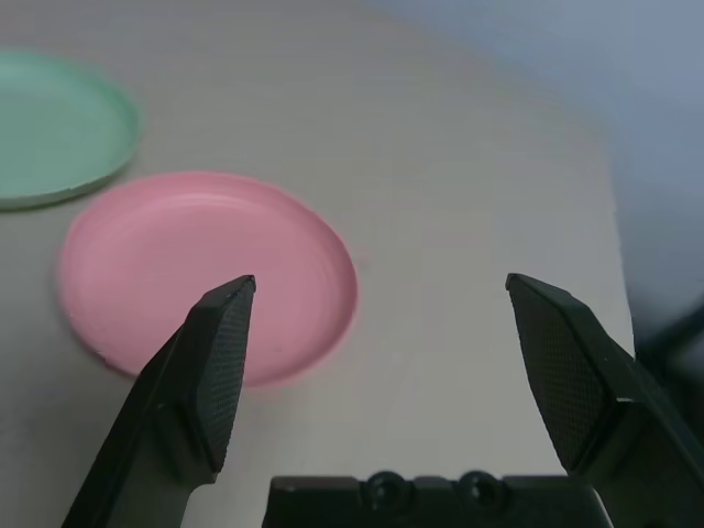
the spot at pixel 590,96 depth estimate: 764 millimetres
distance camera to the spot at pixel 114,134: 369 millimetres
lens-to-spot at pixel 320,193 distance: 403 millimetres
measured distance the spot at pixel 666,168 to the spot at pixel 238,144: 784 millimetres
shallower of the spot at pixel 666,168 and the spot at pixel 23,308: the spot at pixel 23,308
